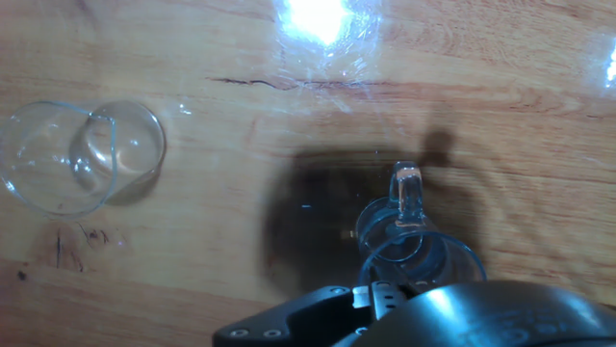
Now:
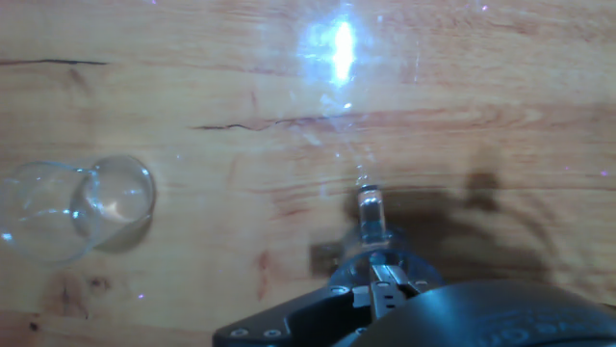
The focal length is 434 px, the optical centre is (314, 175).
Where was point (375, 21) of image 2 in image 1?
out of view
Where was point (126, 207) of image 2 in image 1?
[132, 159]
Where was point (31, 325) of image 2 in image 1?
[19, 274]
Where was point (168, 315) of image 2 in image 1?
[170, 274]
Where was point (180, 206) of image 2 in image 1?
[191, 163]
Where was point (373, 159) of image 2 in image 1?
[403, 133]
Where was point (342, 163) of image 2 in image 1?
[370, 134]
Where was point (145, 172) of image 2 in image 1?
[156, 122]
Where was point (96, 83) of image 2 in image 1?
[106, 17]
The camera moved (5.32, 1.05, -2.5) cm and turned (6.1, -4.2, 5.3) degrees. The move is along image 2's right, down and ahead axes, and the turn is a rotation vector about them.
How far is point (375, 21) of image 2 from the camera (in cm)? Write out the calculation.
In image 1: out of view, so can't triangulate
Depth ≈ 41.7 cm
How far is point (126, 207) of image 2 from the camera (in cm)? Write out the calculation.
In image 1: (132, 159)
Lens distortion: small
Corrected for the turn = (132, 159) rotated by (-6.1, 4.2, -5.3) degrees = (169, 220)
Disparity in x = 169 − 126 = 43 px
Pixels from centre = 169 − 314 = -145 px
Depth = (focal length × move right − pixels from centre × move ahead) ÷ disparity = (434 × 5.32 − (-145) × (-2.5)) ÷ 43 = (2308.88 − 362.5) ÷ 43 = 1946.38 ÷ 43 = 45.3 cm
